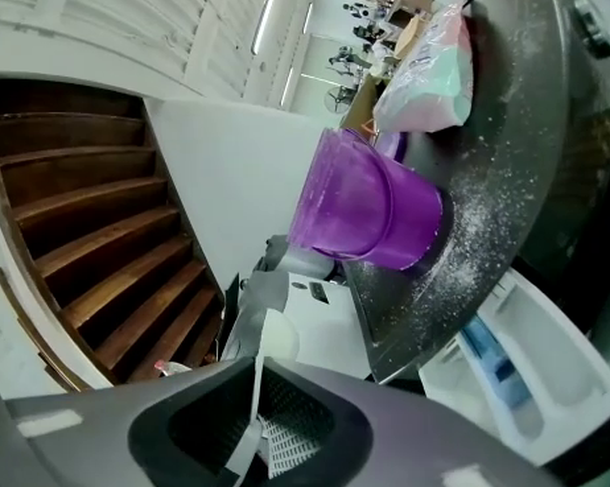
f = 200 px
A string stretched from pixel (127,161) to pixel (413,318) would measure 1.690 m.
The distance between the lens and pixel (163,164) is 1.310 m.
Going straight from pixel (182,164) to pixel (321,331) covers 1.614 m.
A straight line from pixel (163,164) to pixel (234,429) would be 1.825 m long.
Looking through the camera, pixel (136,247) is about 1.006 m away.
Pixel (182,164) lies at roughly 1.369 m from the camera.
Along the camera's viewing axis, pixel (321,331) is 0.461 m out.
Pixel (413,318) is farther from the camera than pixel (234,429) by 0.156 m.
